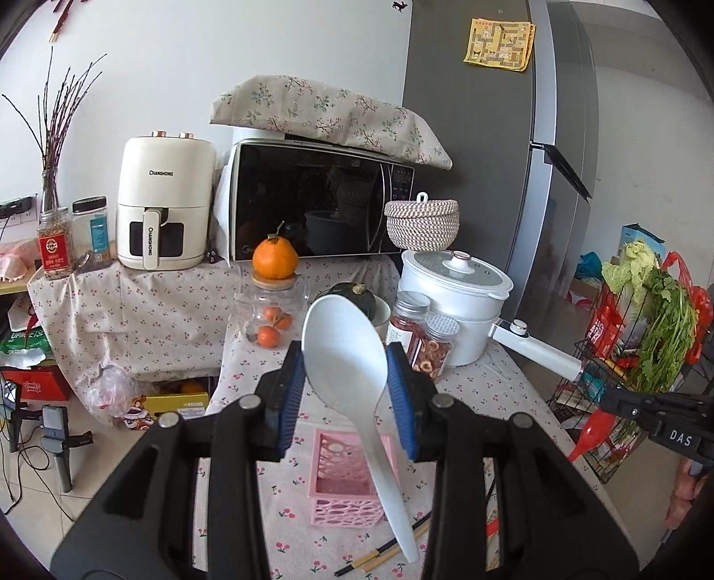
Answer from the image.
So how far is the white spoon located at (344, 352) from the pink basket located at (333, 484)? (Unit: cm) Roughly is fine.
22 centimetres
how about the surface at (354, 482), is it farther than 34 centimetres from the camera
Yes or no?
no
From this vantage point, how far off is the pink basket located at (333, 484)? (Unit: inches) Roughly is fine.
10 inches
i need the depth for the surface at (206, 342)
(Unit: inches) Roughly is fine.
23 inches
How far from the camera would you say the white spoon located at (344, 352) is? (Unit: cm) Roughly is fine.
14 centimetres
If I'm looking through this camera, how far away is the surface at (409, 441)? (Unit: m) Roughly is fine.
0.07 metres
